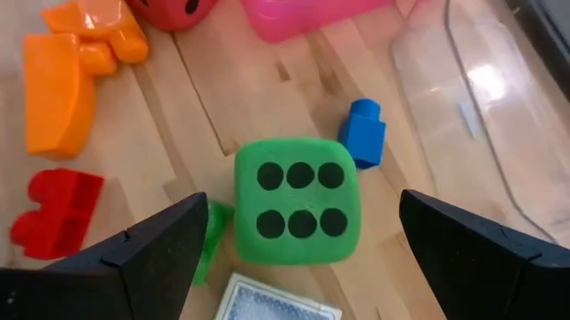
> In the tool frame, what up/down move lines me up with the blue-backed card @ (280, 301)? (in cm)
down by 12.4 cm
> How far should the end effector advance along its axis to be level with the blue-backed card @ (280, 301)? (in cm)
7.3 cm
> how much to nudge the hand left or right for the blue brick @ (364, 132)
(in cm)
right by 5.6 cm
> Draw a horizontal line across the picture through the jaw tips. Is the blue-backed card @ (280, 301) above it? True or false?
false
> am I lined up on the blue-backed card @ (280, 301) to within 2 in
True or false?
false
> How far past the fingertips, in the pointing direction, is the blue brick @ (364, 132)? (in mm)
138 mm
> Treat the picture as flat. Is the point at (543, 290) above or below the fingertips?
below
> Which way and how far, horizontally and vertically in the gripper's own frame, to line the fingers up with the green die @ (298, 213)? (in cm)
left by 0.2 cm, then down by 3.7 cm
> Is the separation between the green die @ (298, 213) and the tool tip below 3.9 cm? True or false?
false
